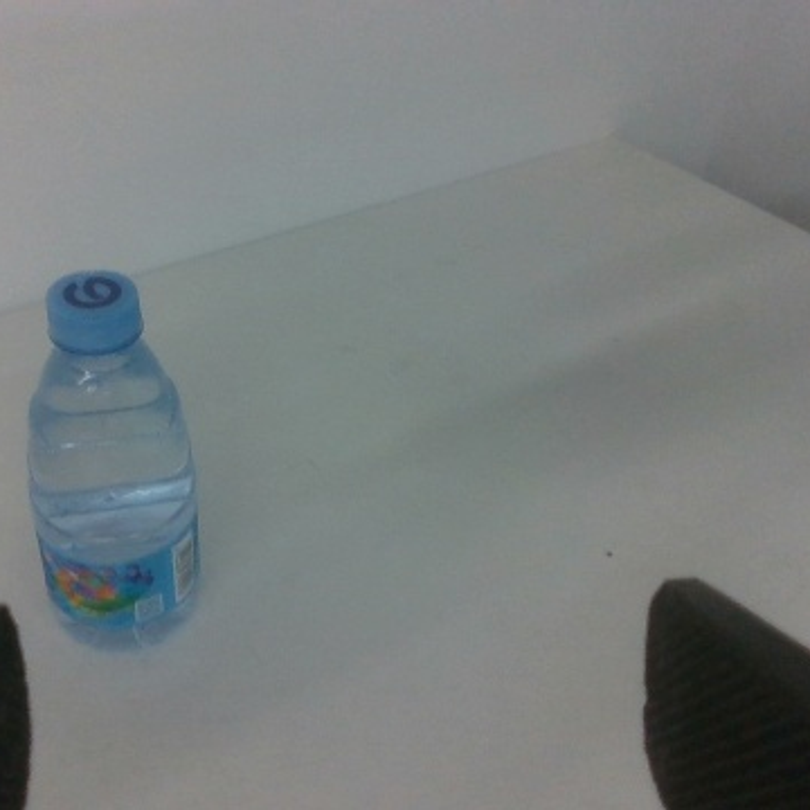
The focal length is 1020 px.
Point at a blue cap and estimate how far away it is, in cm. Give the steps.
Location: (95, 313)
Endpoints: (47, 319), (139, 306)
Span in pixels = √((139 - 47)² + (319 - 306)²) = 93 px
True span ≈ 3.2 cm
Distance = focal length × true span / span in pixels = 1020 × 3.2 / 93 = 35.1 cm
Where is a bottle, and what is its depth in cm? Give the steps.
Location: (111, 451)
Endpoints: (28, 464), (189, 453)
Span in pixels = √((189 - 28)² + (464 - 453)²) = 161 px
True span ≈ 6.0 cm
Distance = focal length × true span / span in pixels = 1020 × 6.0 / 161 = 38.0 cm
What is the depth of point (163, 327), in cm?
65.8
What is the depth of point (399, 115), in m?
0.72
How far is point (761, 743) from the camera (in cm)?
9.4
